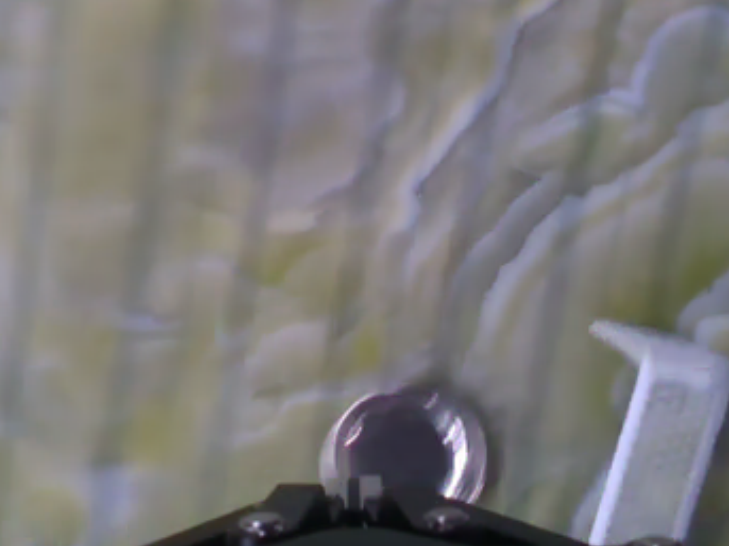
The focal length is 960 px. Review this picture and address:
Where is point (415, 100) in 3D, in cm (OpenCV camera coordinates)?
(2.0, -6.6, 36.6)

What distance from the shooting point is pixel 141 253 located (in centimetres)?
36.6

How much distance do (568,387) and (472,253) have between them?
0.066 meters

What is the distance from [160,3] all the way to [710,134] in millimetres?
218

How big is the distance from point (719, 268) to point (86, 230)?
0.247 meters

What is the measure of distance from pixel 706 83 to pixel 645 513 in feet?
0.546

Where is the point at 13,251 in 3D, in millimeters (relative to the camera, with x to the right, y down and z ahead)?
(-132, -8, 363)

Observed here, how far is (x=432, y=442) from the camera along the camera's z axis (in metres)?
0.380

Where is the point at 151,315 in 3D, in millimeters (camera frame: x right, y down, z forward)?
(-81, 16, 369)

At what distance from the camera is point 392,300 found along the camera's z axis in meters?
0.374

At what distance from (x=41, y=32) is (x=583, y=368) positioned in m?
0.244

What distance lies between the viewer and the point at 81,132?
1.180 ft

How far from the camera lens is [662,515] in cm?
32.7

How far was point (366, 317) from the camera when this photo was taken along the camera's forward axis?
1.228 ft

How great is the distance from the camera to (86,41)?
35.6cm

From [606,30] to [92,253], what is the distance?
21.5cm

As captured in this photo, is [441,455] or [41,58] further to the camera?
[441,455]

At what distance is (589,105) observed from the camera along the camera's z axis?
14.59 inches

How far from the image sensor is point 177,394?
1.223 feet
